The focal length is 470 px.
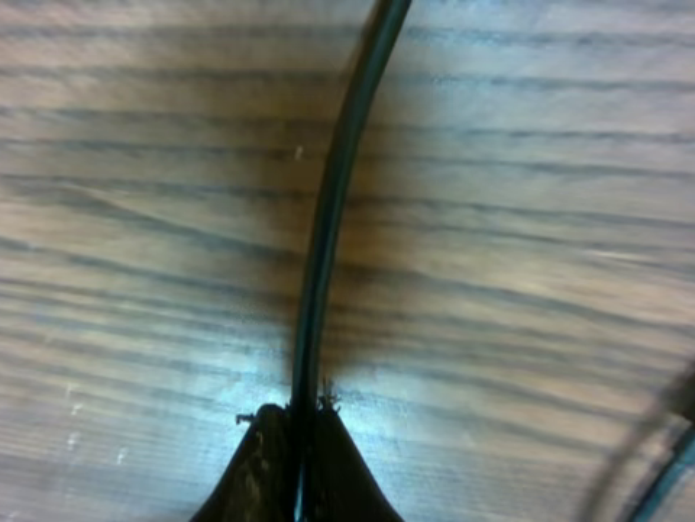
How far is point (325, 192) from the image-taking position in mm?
95

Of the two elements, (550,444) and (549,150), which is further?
(550,444)

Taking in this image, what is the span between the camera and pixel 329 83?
3.51 inches

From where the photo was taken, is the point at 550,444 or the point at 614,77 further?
the point at 550,444

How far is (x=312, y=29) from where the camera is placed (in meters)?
0.086

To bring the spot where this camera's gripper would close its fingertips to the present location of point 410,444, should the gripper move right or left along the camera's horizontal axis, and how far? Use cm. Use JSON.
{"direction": "right", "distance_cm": 2.3}

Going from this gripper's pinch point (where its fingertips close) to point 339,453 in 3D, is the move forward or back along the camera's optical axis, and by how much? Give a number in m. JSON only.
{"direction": "back", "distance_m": 0.023}

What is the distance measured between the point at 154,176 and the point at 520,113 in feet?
0.240

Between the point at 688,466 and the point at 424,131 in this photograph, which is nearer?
the point at 424,131

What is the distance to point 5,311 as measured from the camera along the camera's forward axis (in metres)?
0.102

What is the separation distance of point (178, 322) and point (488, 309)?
0.224ft

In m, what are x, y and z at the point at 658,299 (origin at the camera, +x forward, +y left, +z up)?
(0.103, -0.065, -0.008)

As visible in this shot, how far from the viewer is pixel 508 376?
0.108 m

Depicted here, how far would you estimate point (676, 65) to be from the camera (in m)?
0.089

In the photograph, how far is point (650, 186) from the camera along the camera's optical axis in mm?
96

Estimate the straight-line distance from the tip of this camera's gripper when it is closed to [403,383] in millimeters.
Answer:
26

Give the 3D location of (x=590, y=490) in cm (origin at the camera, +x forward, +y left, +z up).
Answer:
(11.8, -5.8, -5.5)

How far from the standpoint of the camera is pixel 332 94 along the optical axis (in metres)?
0.090

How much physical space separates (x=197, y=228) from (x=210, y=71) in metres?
0.031

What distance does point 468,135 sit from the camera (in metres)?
0.092

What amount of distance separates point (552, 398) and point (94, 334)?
106 mm

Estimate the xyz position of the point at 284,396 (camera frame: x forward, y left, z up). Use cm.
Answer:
(11.0, 1.5, -3.2)

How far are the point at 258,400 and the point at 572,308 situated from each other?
0.238 feet

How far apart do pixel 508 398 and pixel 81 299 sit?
100mm

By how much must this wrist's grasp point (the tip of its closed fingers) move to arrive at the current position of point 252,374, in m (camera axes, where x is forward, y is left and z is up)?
(0.013, 0.014, 0.008)
